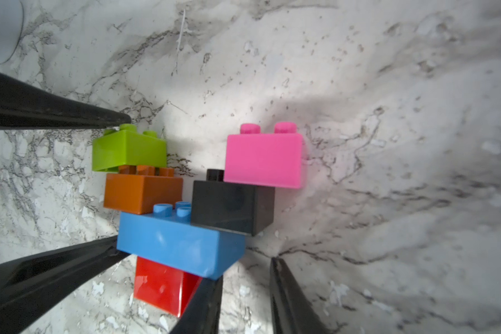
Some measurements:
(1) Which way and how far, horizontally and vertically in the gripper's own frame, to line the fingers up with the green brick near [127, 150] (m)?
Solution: left 0.067 metres; up 0.047 metres
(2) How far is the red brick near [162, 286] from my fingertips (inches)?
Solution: 1.6 inches
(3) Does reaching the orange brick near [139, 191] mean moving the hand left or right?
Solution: left
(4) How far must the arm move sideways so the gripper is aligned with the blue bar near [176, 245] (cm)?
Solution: left 3.1 centimetres
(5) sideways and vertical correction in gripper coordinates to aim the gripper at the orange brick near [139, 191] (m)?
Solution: left 0.056 metres; up 0.032 metres
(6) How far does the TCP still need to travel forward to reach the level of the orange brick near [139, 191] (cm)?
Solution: 2.1 centimetres
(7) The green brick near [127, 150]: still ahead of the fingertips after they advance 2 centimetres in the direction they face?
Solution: yes
